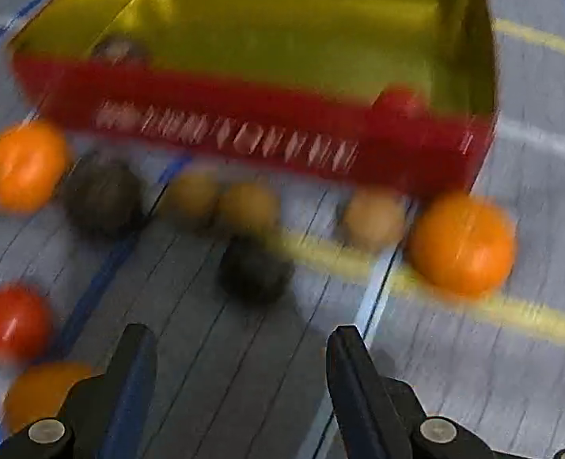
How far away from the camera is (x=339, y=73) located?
0.848 feet

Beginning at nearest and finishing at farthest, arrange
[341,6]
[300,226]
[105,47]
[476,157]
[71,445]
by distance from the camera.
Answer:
[71,445], [476,157], [300,226], [105,47], [341,6]

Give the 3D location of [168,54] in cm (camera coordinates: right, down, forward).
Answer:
(-6.7, -10.4, 27.2)

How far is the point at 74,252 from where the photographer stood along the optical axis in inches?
7.72

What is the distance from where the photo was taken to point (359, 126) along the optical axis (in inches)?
7.17

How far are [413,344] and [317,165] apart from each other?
84 mm

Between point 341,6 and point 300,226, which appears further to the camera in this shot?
point 341,6

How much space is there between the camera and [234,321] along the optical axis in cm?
17.9

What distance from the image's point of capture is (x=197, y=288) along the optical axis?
187 mm

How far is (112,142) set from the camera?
9.09 inches

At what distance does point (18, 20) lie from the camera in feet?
1.027

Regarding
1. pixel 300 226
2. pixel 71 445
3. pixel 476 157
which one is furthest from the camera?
pixel 300 226

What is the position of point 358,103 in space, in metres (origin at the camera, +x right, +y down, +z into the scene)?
(0.028, -0.046, 0.174)

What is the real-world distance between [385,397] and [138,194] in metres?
0.142

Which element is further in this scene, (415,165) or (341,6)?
(341,6)

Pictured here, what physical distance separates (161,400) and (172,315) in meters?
0.034

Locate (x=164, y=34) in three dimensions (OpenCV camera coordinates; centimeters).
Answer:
(-7.3, -12.3, 28.4)

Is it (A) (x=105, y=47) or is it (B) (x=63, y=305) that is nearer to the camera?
(B) (x=63, y=305)

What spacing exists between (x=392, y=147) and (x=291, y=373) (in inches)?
3.70

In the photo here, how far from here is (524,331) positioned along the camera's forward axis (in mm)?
174

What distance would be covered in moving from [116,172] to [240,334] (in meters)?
0.082

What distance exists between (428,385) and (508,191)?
10.3 cm

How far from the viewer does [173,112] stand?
0.203 metres
